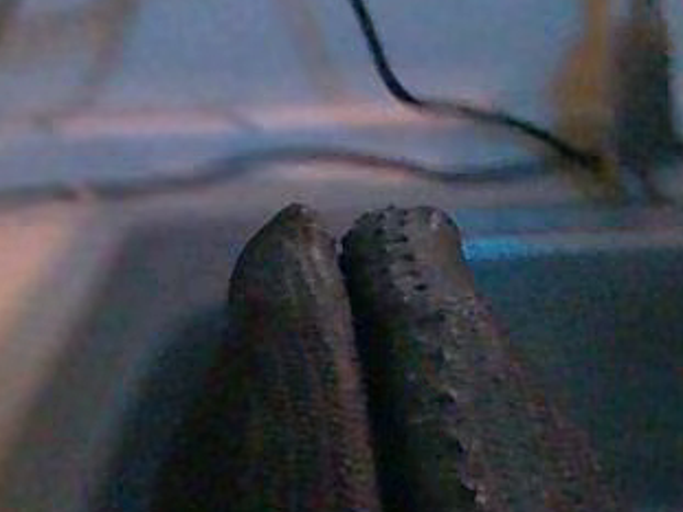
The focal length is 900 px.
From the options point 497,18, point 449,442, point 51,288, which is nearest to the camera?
point 449,442

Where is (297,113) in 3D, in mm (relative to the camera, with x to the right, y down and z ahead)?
(-25, -78, 483)

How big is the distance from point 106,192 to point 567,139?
248 millimetres

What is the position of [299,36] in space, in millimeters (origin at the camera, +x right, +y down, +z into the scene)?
(-23, -116, 461)

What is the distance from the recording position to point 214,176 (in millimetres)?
481

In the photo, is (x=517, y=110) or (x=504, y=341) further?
(x=517, y=110)

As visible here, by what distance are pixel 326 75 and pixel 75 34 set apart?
0.445 ft

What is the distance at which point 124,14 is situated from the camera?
0.452 metres

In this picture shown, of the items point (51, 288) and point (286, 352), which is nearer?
point (286, 352)

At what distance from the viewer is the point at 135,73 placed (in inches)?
18.48

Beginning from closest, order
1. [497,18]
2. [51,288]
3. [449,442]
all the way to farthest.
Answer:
[449,442]
[51,288]
[497,18]

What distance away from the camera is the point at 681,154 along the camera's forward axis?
492 mm

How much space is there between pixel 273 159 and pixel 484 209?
0.387ft

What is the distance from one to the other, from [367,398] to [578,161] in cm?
42.4

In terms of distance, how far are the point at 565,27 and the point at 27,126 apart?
0.967ft

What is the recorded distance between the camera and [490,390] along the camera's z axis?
0.219ft

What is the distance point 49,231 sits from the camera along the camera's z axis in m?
0.433

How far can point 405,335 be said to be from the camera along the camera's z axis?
0.071 meters

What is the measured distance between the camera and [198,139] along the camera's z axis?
19.02 inches

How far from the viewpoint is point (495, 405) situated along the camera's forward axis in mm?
66

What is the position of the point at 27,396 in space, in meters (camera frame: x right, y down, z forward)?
(-0.110, 0.049, 0.305)

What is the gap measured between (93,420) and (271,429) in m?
0.246

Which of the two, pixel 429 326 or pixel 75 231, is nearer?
pixel 429 326
